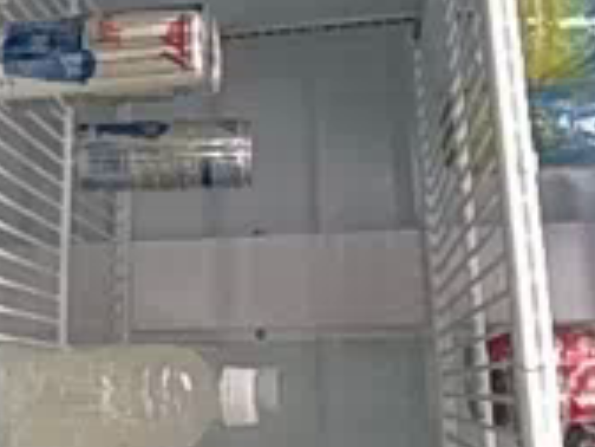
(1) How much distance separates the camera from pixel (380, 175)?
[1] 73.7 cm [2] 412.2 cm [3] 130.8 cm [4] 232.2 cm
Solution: 1
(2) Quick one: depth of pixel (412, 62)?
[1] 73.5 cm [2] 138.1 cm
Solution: 1
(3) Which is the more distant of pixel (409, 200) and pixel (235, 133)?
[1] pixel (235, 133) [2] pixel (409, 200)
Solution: 2
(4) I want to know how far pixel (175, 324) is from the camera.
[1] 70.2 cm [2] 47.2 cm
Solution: 1
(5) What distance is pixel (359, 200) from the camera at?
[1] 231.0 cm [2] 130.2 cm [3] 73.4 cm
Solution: 3
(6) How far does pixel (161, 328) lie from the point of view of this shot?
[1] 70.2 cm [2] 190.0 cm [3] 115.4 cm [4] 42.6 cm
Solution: 1
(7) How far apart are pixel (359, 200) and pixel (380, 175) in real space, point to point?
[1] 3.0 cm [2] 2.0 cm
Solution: 1
